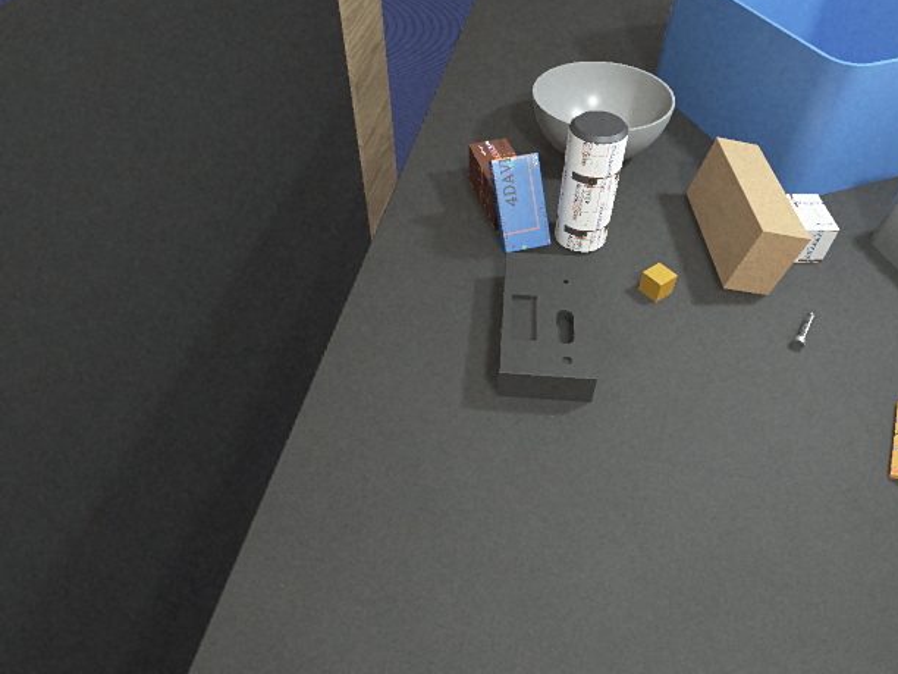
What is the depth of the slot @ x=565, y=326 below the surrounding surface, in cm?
1.3 cm
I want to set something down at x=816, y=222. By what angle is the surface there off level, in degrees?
2°
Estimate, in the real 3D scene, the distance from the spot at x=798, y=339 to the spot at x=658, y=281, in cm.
13.1 cm
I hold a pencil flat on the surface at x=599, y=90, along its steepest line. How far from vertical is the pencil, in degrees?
25°
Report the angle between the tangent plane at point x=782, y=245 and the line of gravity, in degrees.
0°
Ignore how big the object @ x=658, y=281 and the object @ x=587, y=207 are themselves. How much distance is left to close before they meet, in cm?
6.3 cm
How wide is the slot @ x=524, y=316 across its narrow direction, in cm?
2.2 cm
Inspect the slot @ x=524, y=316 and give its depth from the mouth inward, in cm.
0.5 cm
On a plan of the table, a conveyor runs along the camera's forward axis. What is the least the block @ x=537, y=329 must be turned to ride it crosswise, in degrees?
84°
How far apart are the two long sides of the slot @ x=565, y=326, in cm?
1.5 cm
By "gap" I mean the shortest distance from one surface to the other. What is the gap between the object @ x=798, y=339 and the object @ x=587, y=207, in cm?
19.8 cm
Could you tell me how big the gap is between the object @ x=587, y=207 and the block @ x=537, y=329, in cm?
3.8 cm
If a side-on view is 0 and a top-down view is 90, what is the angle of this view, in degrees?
49°
